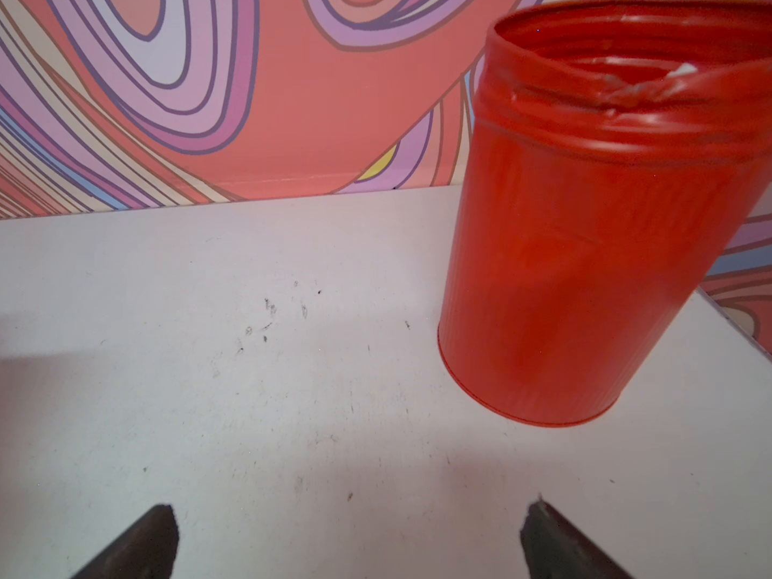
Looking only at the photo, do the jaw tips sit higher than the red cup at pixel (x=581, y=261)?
No.

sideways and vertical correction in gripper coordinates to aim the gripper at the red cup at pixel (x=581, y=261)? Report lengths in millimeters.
The in-plane displacement from the gripper axis to the red cup at pixel (x=581, y=261) amounts to 82 millimeters to the right and 46 millimeters up.

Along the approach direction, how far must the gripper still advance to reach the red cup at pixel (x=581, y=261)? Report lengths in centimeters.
The fingertips would draw level with the red cup at pixel (x=581, y=261) after a forward move of 5.8 centimeters.

